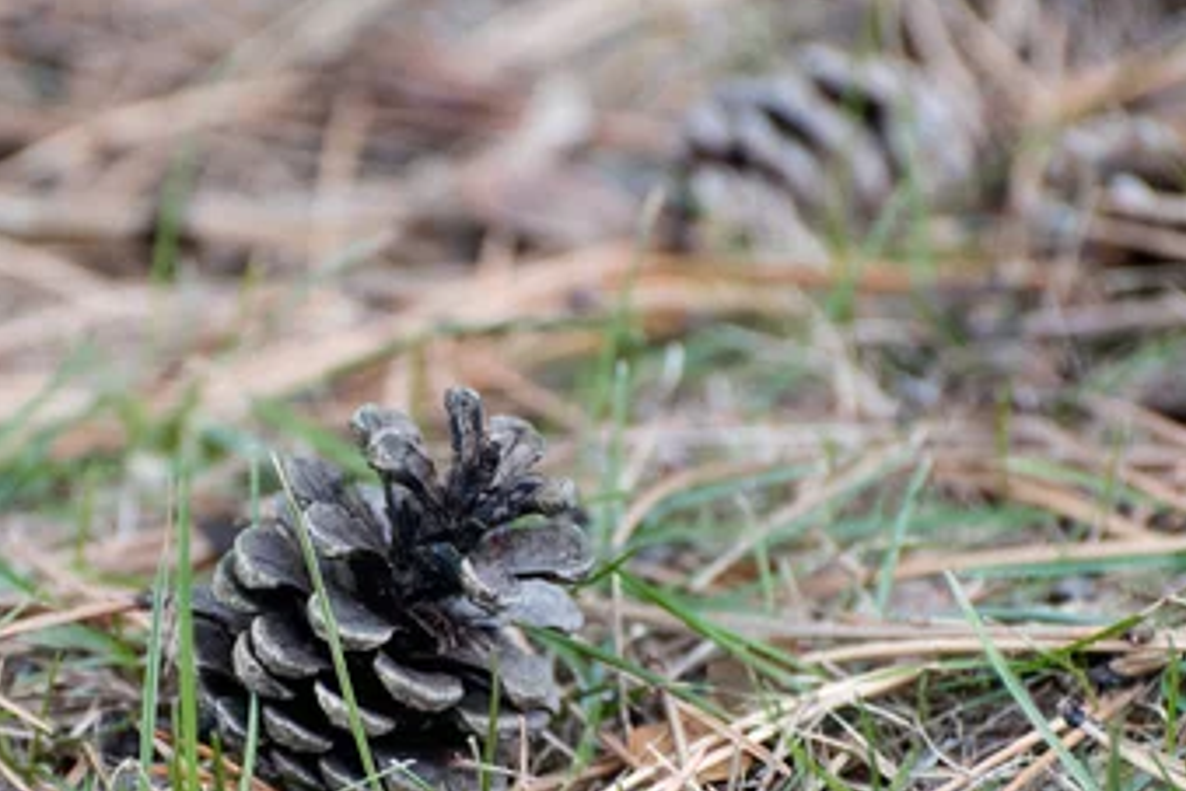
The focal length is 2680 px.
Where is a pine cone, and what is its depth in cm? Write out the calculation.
Position in the image: (393, 614)
Edges: (257, 764), (544, 446)
Span in the image = sqrt((544 - 257)**2 + (764 - 446)**2) = 428 px
Real span ~ 5.6 cm
Depth = focal length * real span / span in the image = 2680 * 5.6 / 428 = 35.1 cm
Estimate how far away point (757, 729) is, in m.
0.355
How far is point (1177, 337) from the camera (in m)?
0.450
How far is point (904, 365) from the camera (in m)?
0.456
